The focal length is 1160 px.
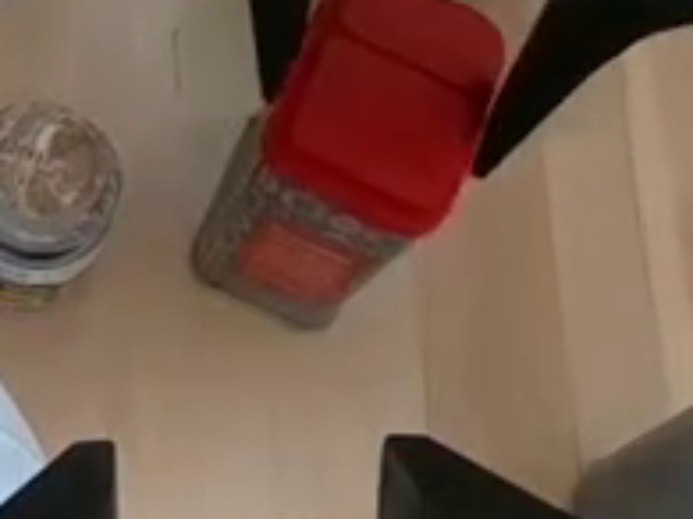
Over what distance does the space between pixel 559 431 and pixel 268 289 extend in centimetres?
10.0

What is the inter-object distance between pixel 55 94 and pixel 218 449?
118mm

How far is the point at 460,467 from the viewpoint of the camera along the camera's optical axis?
0.324ft

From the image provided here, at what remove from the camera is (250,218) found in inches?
11.85

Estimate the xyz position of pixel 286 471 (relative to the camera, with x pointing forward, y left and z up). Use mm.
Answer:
(324, 18, -59)

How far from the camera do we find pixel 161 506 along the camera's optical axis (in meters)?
0.307

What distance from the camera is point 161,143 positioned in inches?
13.73

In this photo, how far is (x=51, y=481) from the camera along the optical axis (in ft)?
0.295

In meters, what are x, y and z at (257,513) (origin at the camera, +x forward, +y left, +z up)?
(0.317, 0.025, -0.070)

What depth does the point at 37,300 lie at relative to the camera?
0.306m

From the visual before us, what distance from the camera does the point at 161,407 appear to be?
31.8cm

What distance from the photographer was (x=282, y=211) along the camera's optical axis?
0.291 meters

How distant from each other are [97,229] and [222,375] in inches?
2.67

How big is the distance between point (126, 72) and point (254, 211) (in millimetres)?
85

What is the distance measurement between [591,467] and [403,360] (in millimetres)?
63

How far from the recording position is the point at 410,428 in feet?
1.126

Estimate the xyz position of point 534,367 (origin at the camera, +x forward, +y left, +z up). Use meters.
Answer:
(0.366, -0.055, -0.033)
